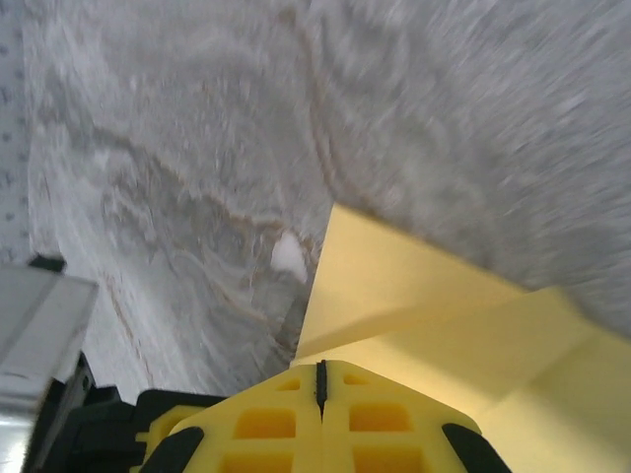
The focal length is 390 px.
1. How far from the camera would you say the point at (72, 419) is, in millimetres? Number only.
126
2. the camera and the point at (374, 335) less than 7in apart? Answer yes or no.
Yes
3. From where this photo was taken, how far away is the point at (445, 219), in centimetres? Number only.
10.6
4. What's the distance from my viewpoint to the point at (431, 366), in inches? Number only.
4.1
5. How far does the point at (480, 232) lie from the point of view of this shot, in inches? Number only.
3.9
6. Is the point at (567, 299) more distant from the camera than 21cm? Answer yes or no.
No
